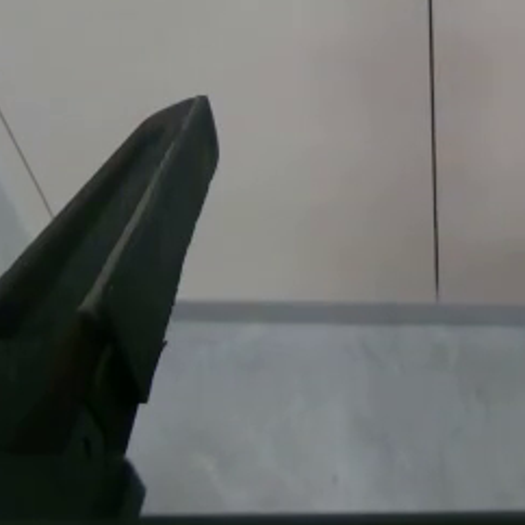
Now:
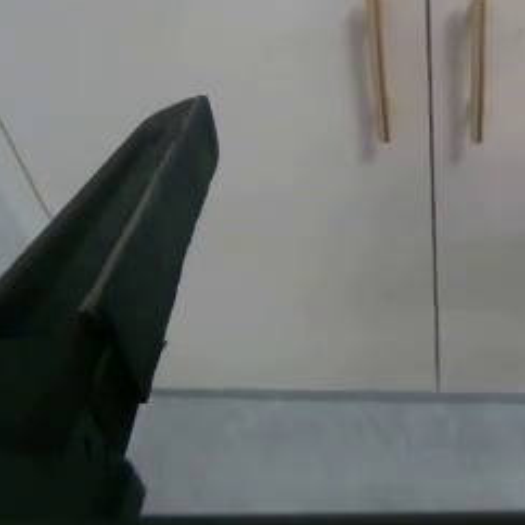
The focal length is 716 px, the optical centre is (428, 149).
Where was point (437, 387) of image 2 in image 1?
[436, 299]
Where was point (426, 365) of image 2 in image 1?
[424, 269]
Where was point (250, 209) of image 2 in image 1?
[216, 53]
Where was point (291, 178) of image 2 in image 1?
[263, 9]
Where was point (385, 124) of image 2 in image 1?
out of view
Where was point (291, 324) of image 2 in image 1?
[269, 214]
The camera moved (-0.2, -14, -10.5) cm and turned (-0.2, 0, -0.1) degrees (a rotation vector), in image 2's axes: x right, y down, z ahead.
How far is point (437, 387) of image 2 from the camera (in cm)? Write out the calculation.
Match in image 1: (436, 299)
Lens distortion: small
With the camera's turn undone = (436, 299) rotated by (0.2, 0, 0.1) degrees = (436, 296)
Parallax in y = 296 - 387 = -91 px
Pixels from centre = 296 - 149 = 147 px
Depth = (focal length * move down - pixels from centre * move ahead) / parallax = (716 * (-14) - 147 * (-10.5)) / (-91) = (-10024 - (-1543.5)) / (-91) = -8480.5 / (-91) = 93.2 cm
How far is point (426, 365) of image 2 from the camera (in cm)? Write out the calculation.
Match in image 1: (424, 269)
Lens distortion: small
With the camera's turn undone = (424, 269) rotated by (0.2, 0, 0.1) degrees = (424, 266)
Parallax in y = 266 - 365 = -99 px
Pixels from centre = 266 - 149 = 117 px
Depth = (focal length * move down - pixels from centre * move ahead) / parallax = (716 * (-14) - 117 * (-10.5)) / (-99) = (-10024 - (-1228.5)) / (-99) = -8795.5 / (-99) = 88.8 cm
